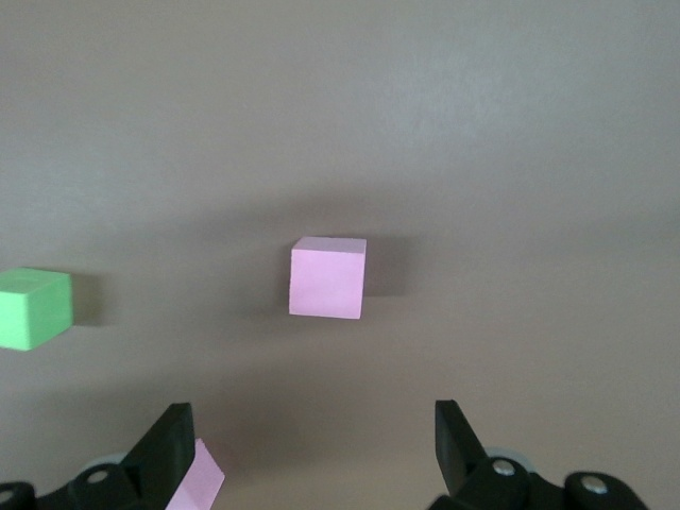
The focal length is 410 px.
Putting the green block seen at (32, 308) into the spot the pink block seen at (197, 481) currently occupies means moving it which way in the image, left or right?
right
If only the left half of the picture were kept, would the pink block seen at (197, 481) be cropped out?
no
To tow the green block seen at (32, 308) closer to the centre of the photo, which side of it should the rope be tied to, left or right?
right
